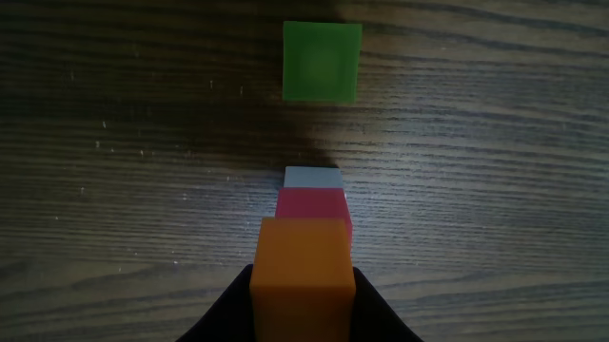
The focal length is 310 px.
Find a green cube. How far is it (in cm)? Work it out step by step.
Position in the image: (322, 44)
Edges: (320, 100), (322, 23)
Apparent span = √((322 - 320)² + (100 - 23)²) = 77 px
Real span ≈ 2.5 cm
Depth = focal length · real span / apparent span = 310 · 2.5 / 77 = 10.1 cm
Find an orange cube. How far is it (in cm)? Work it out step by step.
Position in the image: (303, 280)
Edges: (250, 279), (353, 279)
Apparent span = 353 - 250 = 103 px
Real span ≈ 2.5 cm
Depth = focal length · real span / apparent span = 310 · 2.5 / 103 = 7.5 cm
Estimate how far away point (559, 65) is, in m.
0.132
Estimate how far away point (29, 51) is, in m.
0.130
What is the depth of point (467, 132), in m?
0.144
